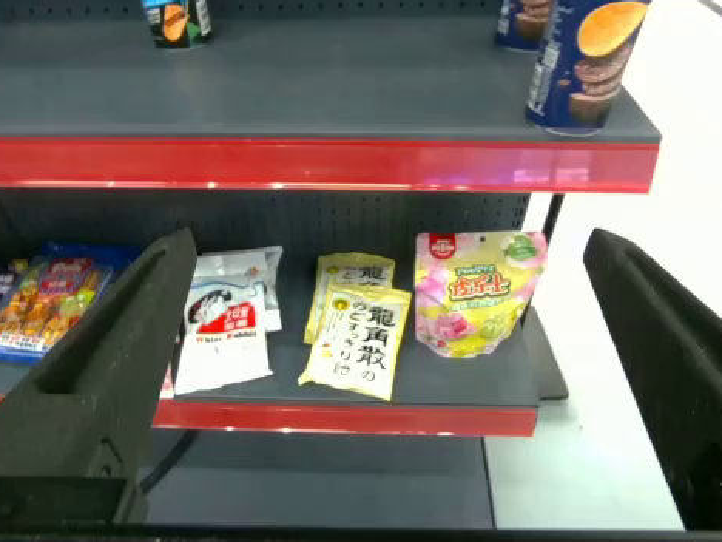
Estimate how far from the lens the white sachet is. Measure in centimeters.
About 75.2 centimeters.
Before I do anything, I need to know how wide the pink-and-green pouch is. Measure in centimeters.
About 16.4 centimeters.
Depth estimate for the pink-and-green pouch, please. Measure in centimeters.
About 68.9 centimeters.
